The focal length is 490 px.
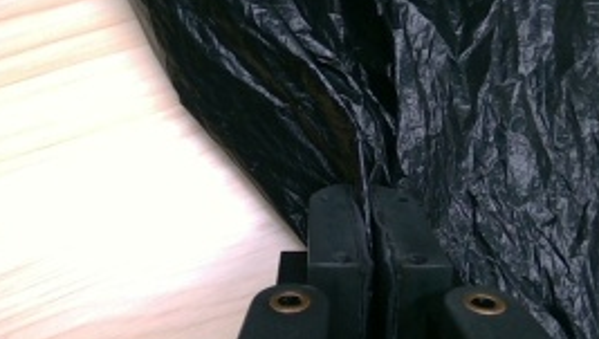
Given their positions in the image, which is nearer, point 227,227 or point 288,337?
point 288,337

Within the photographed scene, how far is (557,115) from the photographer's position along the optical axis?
14.1 cm

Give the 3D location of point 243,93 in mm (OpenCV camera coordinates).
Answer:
(-14, -20, 129)

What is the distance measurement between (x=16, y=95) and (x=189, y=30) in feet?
0.205

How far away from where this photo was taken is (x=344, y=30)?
0.459 feet

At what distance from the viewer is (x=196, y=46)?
0.134 metres

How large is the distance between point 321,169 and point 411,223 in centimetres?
3.6

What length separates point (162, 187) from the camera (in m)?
0.142

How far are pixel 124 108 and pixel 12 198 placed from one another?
4.1 centimetres

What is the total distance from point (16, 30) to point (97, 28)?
26 millimetres

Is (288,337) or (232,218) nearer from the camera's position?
(288,337)

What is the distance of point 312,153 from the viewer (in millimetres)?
120

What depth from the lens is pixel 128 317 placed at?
128mm

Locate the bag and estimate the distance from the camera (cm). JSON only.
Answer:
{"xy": [573, 104], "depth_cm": 14.3}

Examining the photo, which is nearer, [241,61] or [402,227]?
[402,227]

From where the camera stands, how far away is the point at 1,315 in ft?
0.424

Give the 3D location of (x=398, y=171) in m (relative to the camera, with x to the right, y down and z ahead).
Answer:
(0.025, 0.001, 0.123)

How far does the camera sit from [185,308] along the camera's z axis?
12.7cm
